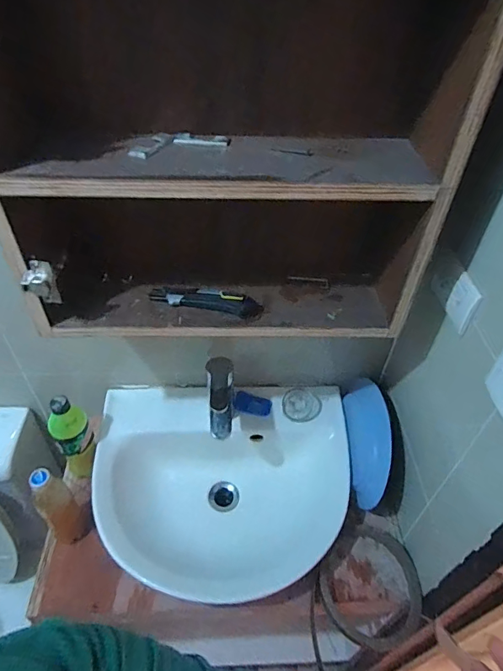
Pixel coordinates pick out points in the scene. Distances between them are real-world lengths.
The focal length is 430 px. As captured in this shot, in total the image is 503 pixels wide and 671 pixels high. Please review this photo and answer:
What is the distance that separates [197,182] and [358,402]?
55.0cm

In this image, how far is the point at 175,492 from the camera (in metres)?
0.875

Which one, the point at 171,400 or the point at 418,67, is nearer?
the point at 418,67

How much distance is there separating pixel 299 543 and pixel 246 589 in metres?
0.117

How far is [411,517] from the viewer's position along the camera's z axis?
757 mm

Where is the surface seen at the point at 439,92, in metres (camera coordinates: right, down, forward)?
(0.198, -0.256, 0.457)

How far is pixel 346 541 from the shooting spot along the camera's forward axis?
774 mm

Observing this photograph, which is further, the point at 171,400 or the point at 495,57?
the point at 171,400

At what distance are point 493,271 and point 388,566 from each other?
52.9 centimetres

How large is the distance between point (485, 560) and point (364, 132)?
1.820ft

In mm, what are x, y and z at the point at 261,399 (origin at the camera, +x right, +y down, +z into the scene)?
(21, 130, 879)

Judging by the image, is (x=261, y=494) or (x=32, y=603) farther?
(x=261, y=494)

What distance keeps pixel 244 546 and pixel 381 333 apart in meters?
0.457

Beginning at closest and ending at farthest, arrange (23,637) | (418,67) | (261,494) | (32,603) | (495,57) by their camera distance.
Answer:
(23,637) → (495,57) → (418,67) → (32,603) → (261,494)

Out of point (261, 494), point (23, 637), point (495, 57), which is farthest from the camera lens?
point (261, 494)

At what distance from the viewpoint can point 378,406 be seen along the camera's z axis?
2.588 ft

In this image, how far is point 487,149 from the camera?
0.523 meters

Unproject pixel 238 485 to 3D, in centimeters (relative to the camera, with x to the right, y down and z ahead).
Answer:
(-2.6, 30.5, 87.9)

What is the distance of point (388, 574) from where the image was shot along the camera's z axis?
0.742m

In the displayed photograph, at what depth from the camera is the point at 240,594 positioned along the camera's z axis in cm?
69.0

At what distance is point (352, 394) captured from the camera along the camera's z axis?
0.871m

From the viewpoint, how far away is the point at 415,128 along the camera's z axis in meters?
0.509

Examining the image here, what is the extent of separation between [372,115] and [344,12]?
0.369 ft
